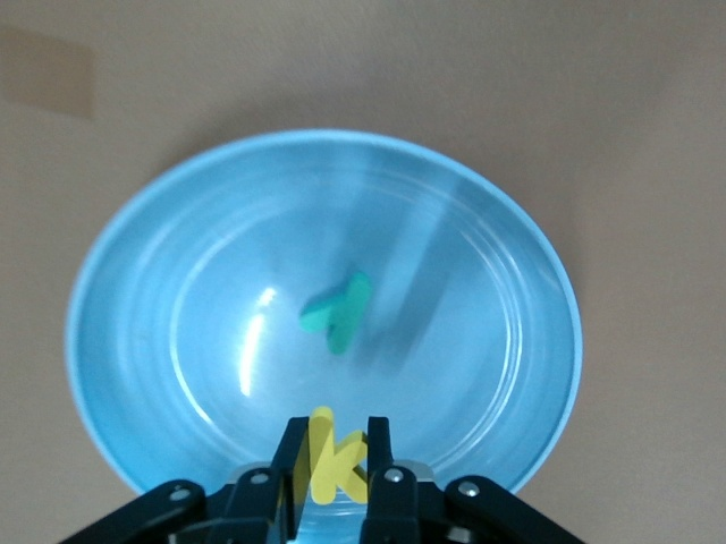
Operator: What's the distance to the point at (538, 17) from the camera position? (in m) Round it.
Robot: Its depth is about 0.15 m.
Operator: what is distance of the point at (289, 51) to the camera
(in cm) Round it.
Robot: The camera is 15 cm from the point at (289, 51).
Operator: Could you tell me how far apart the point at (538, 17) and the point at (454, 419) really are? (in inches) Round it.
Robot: Roughly 7 in.
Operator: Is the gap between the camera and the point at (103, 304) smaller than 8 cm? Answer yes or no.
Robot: No.
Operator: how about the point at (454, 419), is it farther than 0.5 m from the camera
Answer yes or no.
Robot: No.
